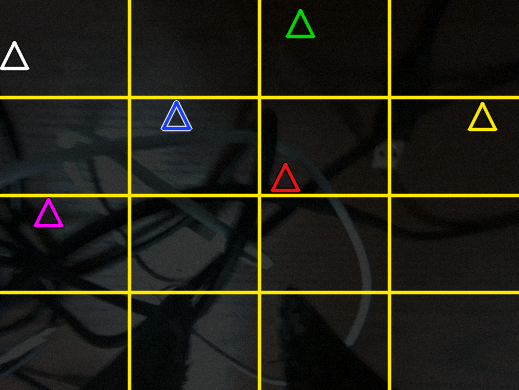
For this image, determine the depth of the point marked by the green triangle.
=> 120 millimetres
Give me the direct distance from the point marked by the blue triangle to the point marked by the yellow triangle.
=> 122 millimetres
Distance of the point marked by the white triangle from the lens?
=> 110 millimetres
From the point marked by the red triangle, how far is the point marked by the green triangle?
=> 59 millimetres
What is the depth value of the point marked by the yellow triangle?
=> 149 millimetres
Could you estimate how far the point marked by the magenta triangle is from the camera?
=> 142 millimetres
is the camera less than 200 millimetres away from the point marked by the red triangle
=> Yes
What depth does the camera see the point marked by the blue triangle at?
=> 129 millimetres
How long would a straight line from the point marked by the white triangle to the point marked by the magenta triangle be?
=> 63 millimetres
